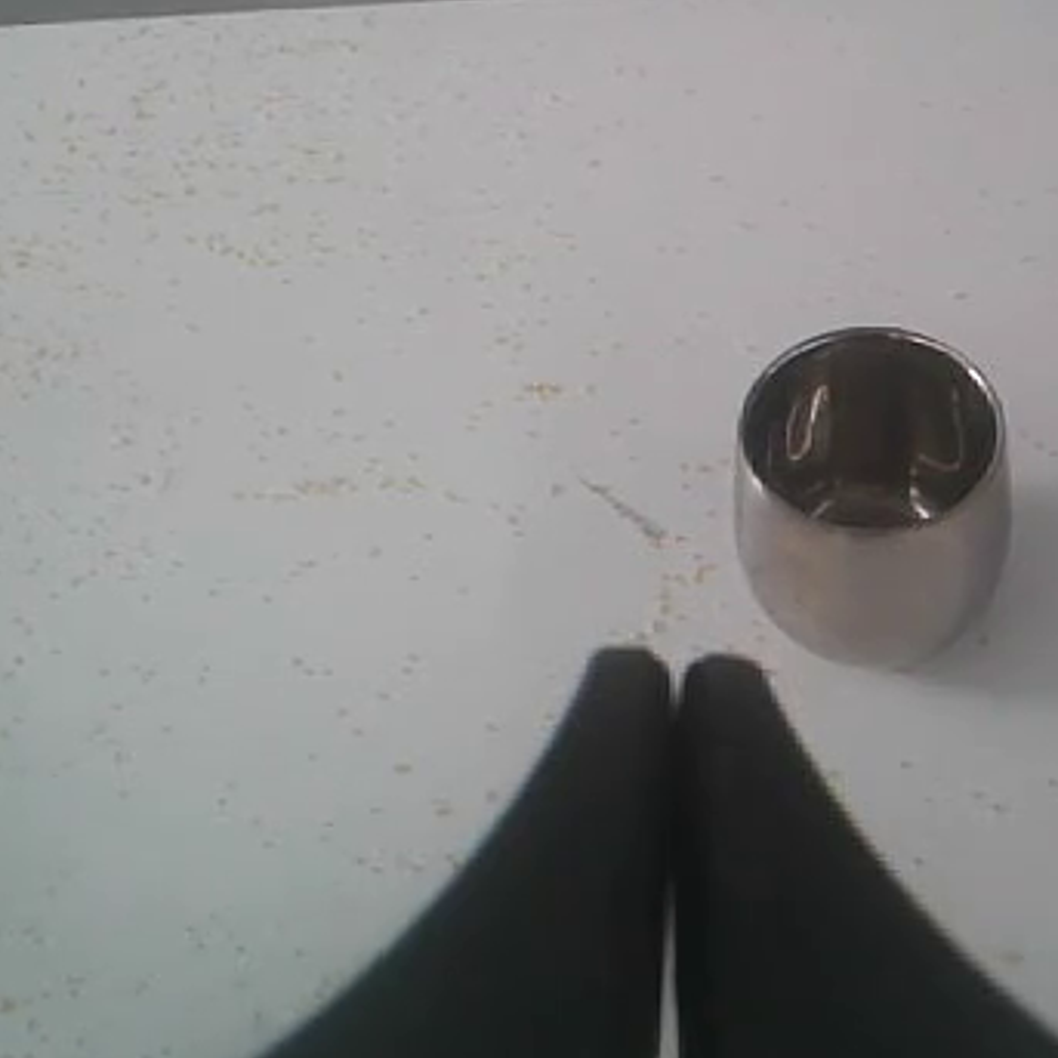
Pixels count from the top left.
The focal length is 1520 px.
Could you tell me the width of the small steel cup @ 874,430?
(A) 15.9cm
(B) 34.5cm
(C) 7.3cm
(C)
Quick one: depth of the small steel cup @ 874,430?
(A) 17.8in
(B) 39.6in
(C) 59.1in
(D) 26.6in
(A)
